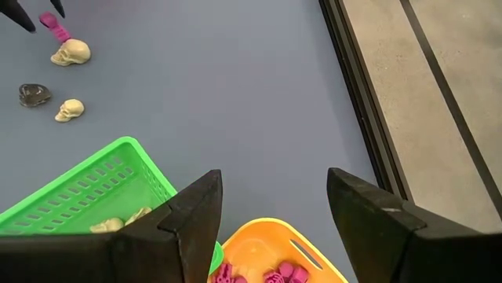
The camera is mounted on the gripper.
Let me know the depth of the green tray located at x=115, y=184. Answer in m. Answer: Roughly 0.212 meters from the viewpoint.
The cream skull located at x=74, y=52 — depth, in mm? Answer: Roughly 240 millimeters.
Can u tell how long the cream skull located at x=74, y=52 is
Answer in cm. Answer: I'd guess 3.2 centimeters.
